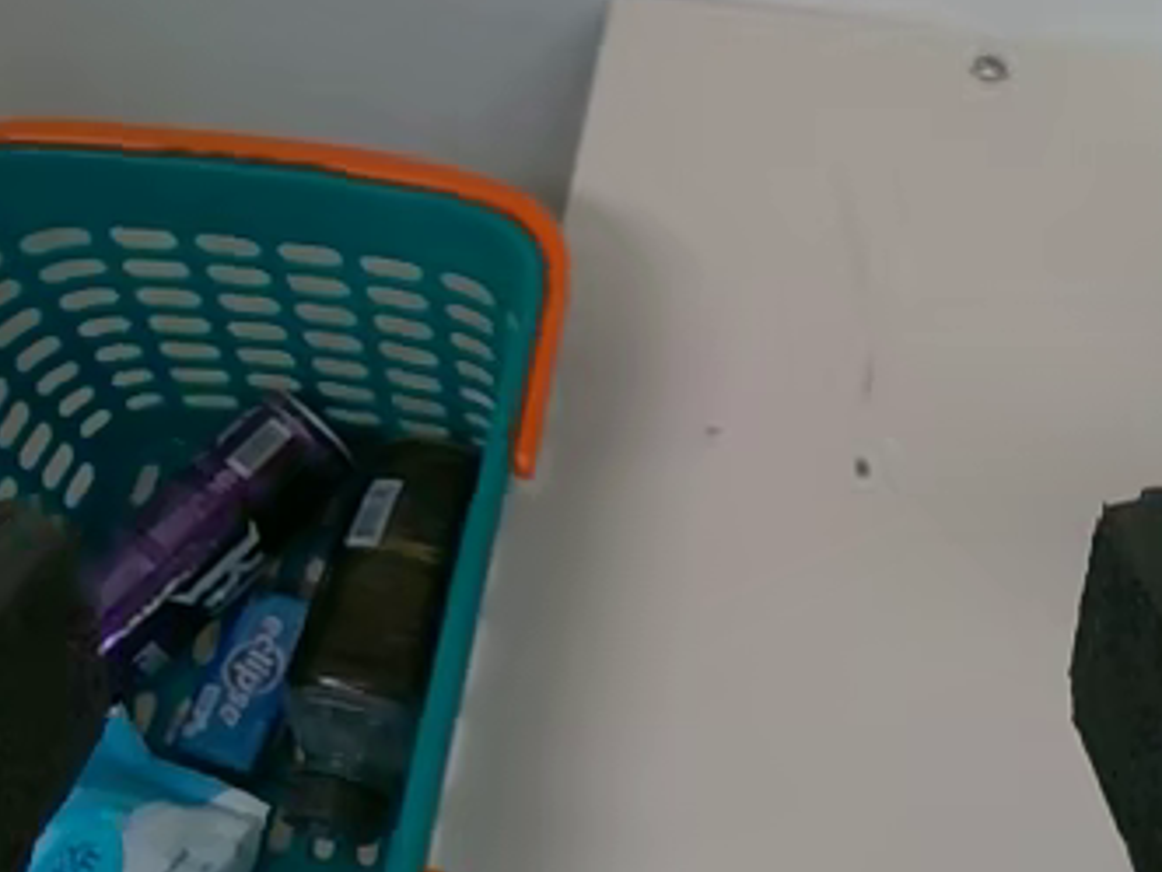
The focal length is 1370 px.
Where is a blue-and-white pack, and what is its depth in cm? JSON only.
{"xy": [148, 849], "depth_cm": 51.4}
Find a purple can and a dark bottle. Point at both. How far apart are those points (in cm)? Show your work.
Purple can: pixel (257, 488), depth ≈ 57.7 cm
Dark bottle: pixel (358, 674), depth ≈ 52.7 cm
Offset across the image ≈ 8.8 cm
Depth offset = 57.7 − 52.7 = 5.0 cm
Total distance = √(offset across the image² + depth offset²) = √(8.8² + 5.0²) = 10.1 cm
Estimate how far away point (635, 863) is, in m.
0.433
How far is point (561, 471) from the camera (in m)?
0.500
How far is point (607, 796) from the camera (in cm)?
44.2
